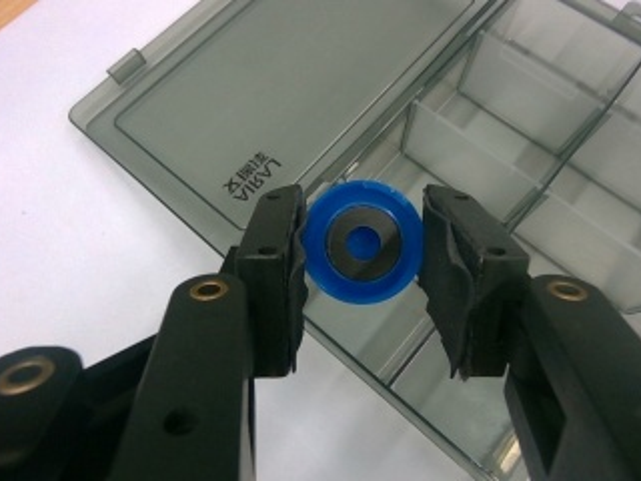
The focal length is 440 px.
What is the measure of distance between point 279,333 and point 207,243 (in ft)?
0.413

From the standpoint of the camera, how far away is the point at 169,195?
0.672ft

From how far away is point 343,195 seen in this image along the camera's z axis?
0.305 feet

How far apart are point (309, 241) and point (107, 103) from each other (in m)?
0.187

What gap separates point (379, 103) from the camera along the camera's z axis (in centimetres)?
22.2

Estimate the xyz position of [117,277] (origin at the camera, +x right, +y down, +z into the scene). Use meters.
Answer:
(-0.094, 0.017, 0.203)

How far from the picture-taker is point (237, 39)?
24.2cm

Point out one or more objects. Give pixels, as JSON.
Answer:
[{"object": "blue ring", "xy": [361, 241]}]

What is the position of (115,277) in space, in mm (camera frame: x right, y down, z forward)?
(-95, 17, 203)

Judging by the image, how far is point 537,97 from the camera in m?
0.193

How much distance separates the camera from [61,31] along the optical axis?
0.840 feet

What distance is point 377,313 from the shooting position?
0.190 m

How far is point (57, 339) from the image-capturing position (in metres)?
0.194

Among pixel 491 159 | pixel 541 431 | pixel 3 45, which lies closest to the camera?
pixel 541 431

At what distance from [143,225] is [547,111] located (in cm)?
19.8

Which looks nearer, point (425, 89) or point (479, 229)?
point (479, 229)

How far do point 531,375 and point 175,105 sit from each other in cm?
21.3

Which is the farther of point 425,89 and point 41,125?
point 41,125
